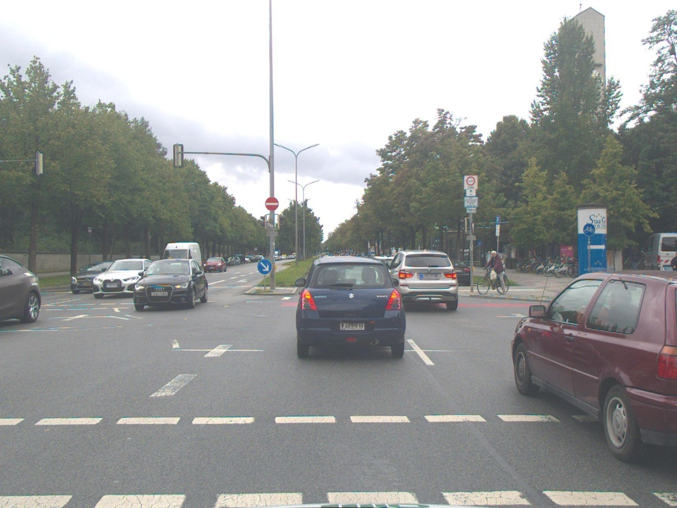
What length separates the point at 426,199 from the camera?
4211 centimetres

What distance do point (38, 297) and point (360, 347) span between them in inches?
405

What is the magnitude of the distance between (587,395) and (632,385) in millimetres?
861

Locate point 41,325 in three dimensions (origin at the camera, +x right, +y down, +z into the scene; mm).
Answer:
(-6992, 1602, 16108)

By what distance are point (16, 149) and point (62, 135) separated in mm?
4758

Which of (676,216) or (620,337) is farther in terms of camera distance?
(676,216)

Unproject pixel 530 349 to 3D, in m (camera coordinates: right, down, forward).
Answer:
(2.11, 1.01, 7.53)

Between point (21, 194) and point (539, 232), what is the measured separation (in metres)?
35.5

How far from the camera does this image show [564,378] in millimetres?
6551

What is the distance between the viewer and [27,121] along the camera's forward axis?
41701 millimetres

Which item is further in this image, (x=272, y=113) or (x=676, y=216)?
(x=676, y=216)

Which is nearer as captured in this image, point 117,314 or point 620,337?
point 620,337

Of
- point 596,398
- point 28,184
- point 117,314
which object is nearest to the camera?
point 596,398

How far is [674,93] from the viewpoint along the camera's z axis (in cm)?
6172

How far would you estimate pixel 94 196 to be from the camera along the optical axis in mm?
41185

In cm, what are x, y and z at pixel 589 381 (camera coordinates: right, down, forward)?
(215, 104, 585)

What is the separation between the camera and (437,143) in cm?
4842

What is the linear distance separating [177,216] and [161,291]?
4775 centimetres

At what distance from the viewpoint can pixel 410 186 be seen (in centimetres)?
5264

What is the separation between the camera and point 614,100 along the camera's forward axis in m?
60.1

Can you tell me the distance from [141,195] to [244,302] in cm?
3760

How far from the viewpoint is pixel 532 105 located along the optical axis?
63.8 metres

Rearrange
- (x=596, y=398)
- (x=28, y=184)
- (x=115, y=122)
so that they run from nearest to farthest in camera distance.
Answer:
(x=596, y=398)
(x=28, y=184)
(x=115, y=122)
